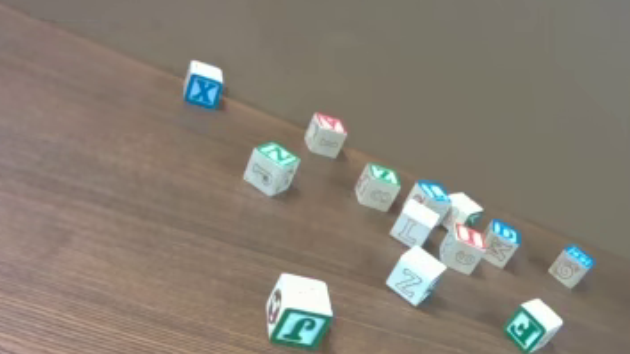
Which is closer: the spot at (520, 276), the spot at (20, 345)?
The spot at (20, 345)

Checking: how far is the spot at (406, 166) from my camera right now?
64.4 centimetres

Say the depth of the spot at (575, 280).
55.4 centimetres

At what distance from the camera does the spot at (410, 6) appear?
56.7 centimetres

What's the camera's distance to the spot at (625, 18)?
55.2 centimetres

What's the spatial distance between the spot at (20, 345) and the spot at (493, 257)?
39.4 centimetres

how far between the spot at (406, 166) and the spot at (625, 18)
27.1 centimetres

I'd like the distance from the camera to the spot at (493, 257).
53.1 centimetres

